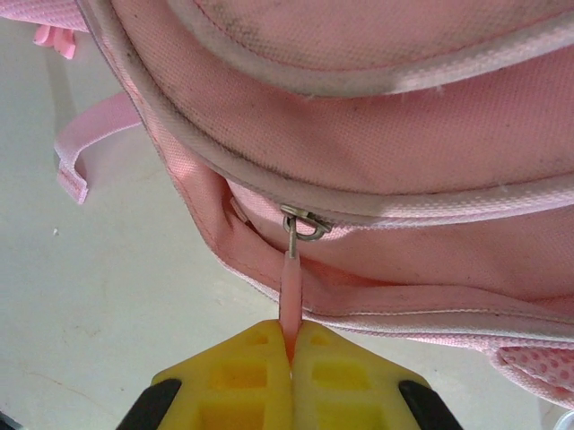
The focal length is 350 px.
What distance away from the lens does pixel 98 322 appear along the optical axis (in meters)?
0.24

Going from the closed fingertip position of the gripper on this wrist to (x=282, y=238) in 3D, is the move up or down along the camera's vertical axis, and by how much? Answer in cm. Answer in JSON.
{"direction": "up", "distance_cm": 2.6}

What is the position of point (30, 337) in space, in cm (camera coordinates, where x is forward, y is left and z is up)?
(25.9, 18.9, -9.2)

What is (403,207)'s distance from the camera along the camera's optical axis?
0.08 meters

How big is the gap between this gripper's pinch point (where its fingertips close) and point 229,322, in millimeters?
119

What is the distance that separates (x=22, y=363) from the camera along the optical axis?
26.4 cm

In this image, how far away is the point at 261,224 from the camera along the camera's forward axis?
11.8 centimetres

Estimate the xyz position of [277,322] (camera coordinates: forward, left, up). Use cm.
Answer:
(9.0, 0.2, -2.8)

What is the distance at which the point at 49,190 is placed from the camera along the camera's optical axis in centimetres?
23.6

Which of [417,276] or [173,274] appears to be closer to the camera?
[417,276]

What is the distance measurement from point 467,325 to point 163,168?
0.17 metres

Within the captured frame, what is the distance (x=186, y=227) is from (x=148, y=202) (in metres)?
0.03

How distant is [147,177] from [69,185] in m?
0.06

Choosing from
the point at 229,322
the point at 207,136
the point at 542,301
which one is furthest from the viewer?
the point at 229,322

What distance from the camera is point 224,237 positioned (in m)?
0.12

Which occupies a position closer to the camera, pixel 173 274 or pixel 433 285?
pixel 433 285

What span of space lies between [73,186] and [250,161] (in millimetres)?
191

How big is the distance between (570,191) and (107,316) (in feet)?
0.82

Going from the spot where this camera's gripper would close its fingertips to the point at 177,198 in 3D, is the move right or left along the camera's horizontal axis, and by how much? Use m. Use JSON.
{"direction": "left", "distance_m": 0.064}

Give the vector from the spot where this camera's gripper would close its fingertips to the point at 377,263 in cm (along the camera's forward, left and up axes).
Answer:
(2.4, -3.0, 1.7)

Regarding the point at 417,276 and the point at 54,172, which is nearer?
the point at 417,276

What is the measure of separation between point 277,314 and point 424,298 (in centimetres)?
9.8

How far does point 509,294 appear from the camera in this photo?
112 millimetres

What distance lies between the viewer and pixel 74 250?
0.23m

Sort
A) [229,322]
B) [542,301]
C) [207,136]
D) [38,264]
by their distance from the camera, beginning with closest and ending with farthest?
[207,136], [542,301], [229,322], [38,264]

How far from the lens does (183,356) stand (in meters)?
0.22

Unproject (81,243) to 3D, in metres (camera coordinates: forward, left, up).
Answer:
(0.233, 0.135, -0.020)
